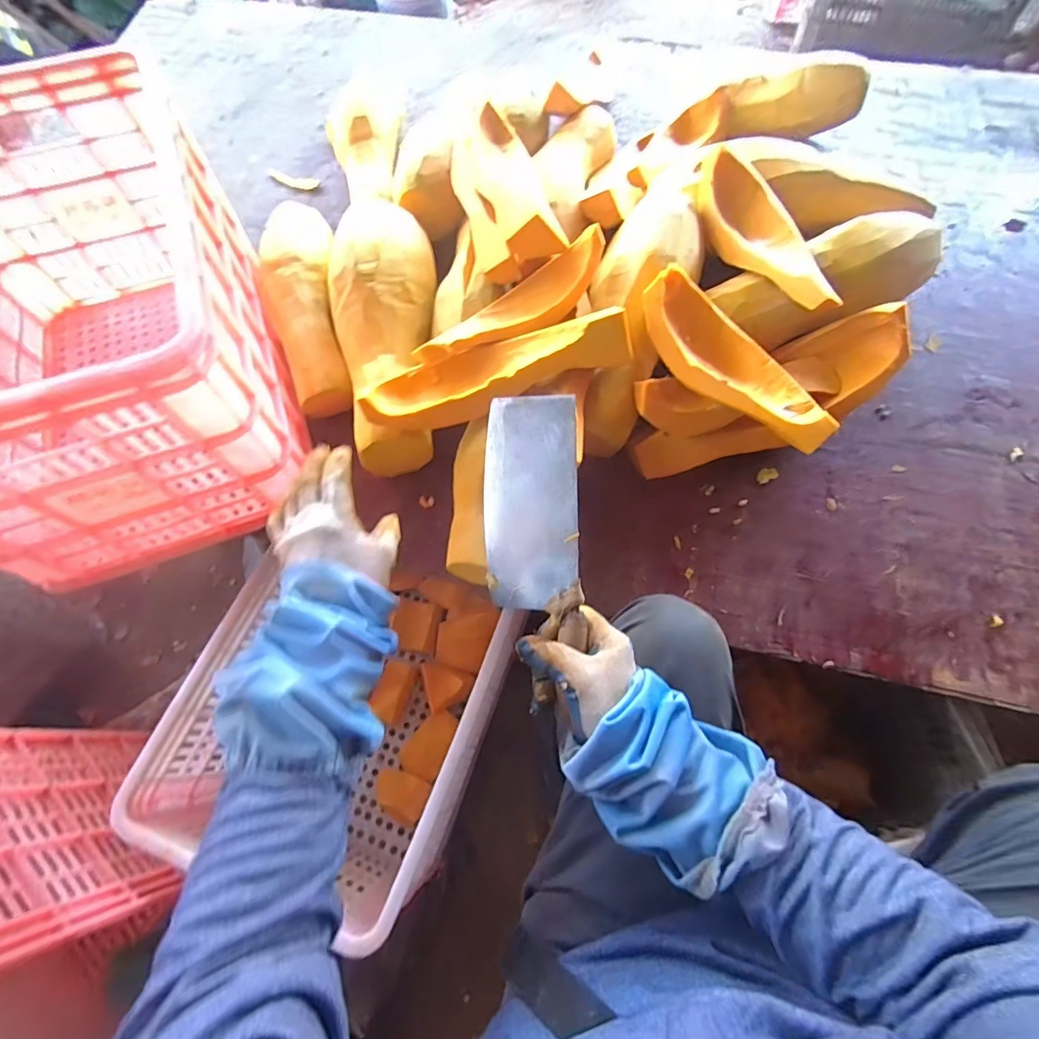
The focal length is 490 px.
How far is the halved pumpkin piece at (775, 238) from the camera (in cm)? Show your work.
Endpoints: (708, 153), (812, 310)
Actual size ≈ 23.7 cm
Size in the image = √((812 − 708)² + (310 − 153)²) = 188 px
Depth = focal length × actual size ÷ size in the image = 490 × 23.7 ÷ 188 = 61.8 cm
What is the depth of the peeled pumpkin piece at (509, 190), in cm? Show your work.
Endpoints: (464, 113), (534, 267)
Actual size ≈ 22.6 cm
Size in the image = √((534 − 464)² + (267 − 113)²) = 169 px
Depth = focal length × actual size ÷ size in the image = 490 × 22.6 ÷ 169 = 65.5 cm
